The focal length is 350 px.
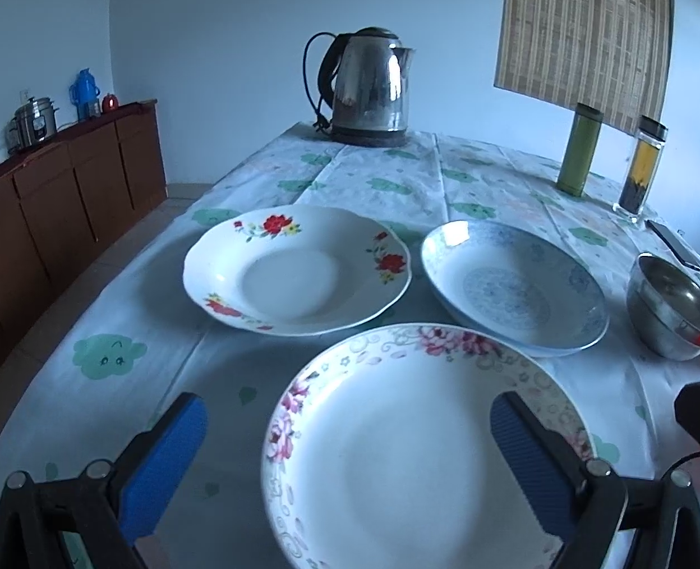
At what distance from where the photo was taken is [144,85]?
5.832ft

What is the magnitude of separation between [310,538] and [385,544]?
0.04 metres

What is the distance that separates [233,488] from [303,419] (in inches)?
2.11

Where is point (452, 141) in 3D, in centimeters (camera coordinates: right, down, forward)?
(24.1, -33.9, 73.8)

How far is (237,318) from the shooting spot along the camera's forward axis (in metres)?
0.21

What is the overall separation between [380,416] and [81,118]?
8.453 ft

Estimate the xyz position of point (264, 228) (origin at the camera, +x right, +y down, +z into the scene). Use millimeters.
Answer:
(-81, -54, 316)

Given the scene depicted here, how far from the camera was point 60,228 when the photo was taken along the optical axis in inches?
52.00

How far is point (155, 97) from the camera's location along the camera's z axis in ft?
6.01

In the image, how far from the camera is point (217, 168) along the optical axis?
2.13 metres

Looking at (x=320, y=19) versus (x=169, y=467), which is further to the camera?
(x=320, y=19)

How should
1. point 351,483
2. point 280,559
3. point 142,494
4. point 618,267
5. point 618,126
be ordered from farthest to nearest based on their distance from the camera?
point 618,126, point 618,267, point 351,483, point 280,559, point 142,494

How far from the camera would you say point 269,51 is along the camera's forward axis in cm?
160.8

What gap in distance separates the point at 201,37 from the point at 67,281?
164.2 cm

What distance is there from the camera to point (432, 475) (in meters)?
0.16

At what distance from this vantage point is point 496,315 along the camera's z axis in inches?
10.13

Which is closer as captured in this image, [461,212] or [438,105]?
[461,212]

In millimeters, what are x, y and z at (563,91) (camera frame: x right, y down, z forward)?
(1219, -1118, 1457)

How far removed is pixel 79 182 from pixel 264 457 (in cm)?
202.6

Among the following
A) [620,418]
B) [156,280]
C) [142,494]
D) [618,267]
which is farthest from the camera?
[618,267]

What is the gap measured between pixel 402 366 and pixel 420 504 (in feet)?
0.28

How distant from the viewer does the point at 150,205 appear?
208.4cm

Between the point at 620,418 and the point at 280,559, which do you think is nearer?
the point at 280,559
